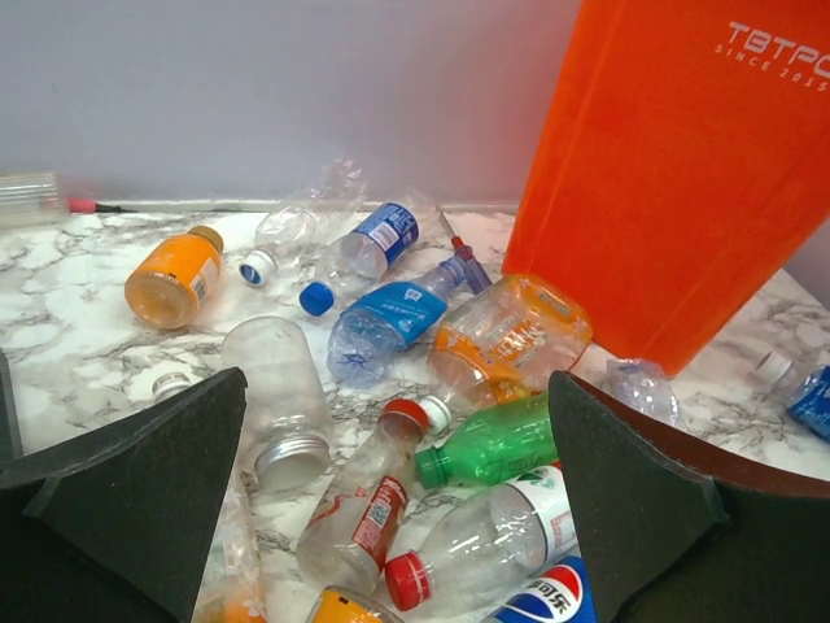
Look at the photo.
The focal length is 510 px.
<question>Of the blue-labelled bottle near column 355, row 260 and the orange label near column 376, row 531, which is smaller once you account for perspective?</question>
<answer>orange label</answer>
<question>From the camera's view, does the green bottle near column 506, row 440 sit to the right or to the left of the orange label?</question>
<answer>right</answer>
<question>Measured from the camera's view, what's the offset of the green bottle near column 506, row 440 from the orange-labelled bottle near column 169, row 288 in left/right, up/down and forward/back? (Unit: cm)</question>
<answer>right by 28.7, down by 12.2, back by 4.0</answer>
<question>Going by the photo, to move the green bottle near column 506, row 440 to where the blue-labelled bottle near column 355, row 260 is, would you go right or left?</question>
<answer>left</answer>
<question>I'm curious, is the orange-labelled bottle near column 169, row 288 narrower than 10cm?</question>
<answer>yes</answer>
